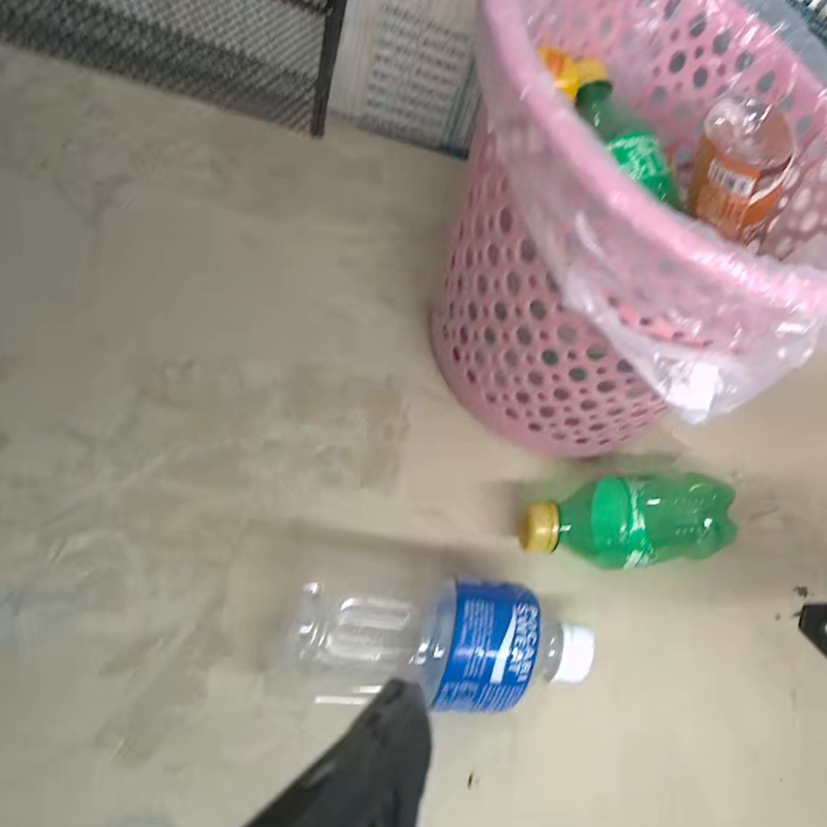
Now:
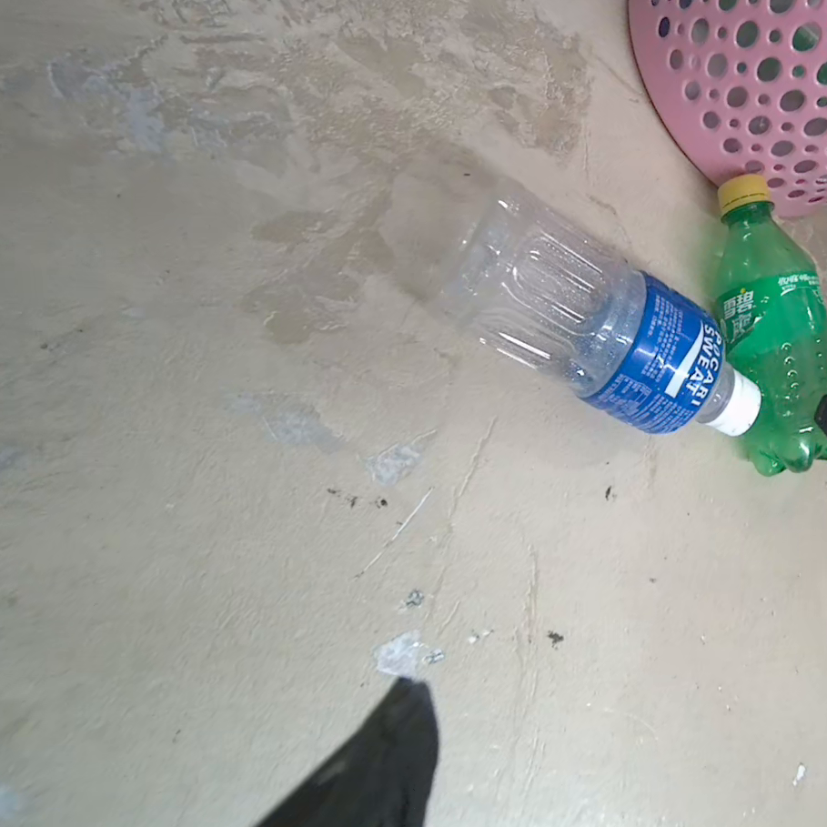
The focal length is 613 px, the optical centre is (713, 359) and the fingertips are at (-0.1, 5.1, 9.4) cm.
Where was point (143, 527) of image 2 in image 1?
out of view
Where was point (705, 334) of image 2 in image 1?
[518, 615]
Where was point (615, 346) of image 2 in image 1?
[434, 661]
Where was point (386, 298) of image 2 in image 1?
[229, 683]
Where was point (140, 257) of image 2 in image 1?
out of view
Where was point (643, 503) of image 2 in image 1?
[508, 776]
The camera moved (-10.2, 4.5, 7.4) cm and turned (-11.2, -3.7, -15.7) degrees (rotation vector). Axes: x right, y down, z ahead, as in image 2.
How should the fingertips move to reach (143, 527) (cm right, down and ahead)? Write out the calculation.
Match in image 1: out of view, so can't triangulate
Depth by eye ≈ 19.9 cm
Right of the camera ≈ -18.5 cm
Down from the camera ≈ 5.1 cm
Offset = (right, down, depth) - fingertips = (-18.5, 5.1, 19.9) - (-0.1, 5.1, 9.4) = (-18.4, 0.0, 10.5) cm
If I closed now, would that point be between the fingertips? no
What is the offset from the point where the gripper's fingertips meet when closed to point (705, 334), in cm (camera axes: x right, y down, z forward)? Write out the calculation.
Match in image 1: (518, 615)
Lens distortion: small
With the camera's turn undone = (518, 615) rotated by (11.2, 3.7, 15.7) degrees = (527, 430)
Parallax in x = 527 - 705 = -178 px
Pixels from centre = 527 - 713 = -186 px
Depth = (focal length * move right - pixels from centre * move ahead) / parallax = (613 * (-10.2) - (-186) * 7.4) / (-178) = (-6252.6 - (-1376.4)) / (-178) = -4876.2 / (-178) = 27.4 cm
Right of the camera = (x - centre x) * depth / focal length = (705 - 713) * 27.4 / 613 = -0.4 cm
Down from the camera = (y - centre y) * depth / focal length = (334 - 359) * 27.4 / 613 = -1.1 cm
Offset = (right, down, depth) - fingertips = (-0.4, -1.1, 27.4) - (-0.1, 5.1, 9.4) = (-0.3, -6.2, 18.0) cm
If I closed now, would that point be between the fingertips? no
